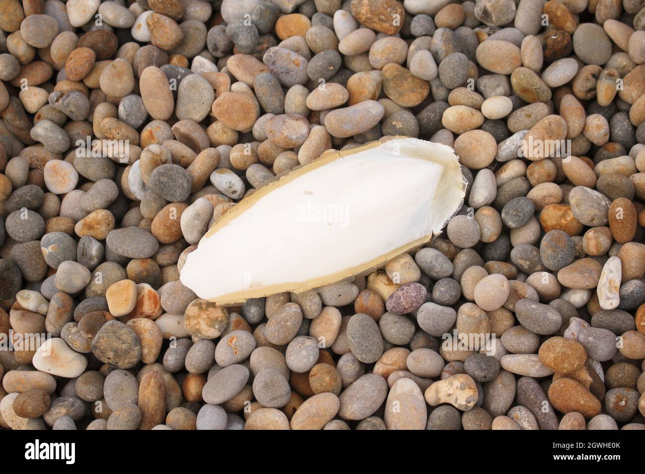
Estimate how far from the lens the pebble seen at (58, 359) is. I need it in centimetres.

45.6

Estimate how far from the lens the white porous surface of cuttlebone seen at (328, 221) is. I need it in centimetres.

46.8

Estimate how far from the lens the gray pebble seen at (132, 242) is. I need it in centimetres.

48.0

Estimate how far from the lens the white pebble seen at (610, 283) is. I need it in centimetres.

45.1

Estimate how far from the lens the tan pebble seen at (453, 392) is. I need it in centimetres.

43.1

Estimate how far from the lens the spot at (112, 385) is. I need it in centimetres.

44.8

